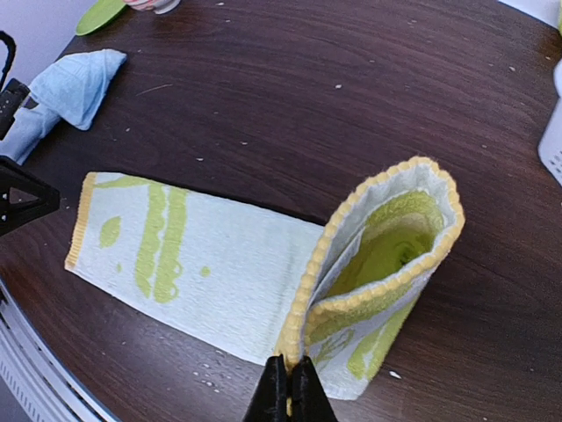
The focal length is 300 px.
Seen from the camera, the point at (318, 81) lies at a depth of 29 centimeters.
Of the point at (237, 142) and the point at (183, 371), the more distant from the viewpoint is the point at (237, 142).
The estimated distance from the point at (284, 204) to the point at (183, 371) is 18 centimeters.
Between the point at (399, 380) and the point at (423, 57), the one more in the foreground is the point at (399, 380).
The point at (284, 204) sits 26 centimeters from the camera.
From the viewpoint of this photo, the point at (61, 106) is 34 centimeters away.
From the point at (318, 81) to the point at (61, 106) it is 37 centimeters.
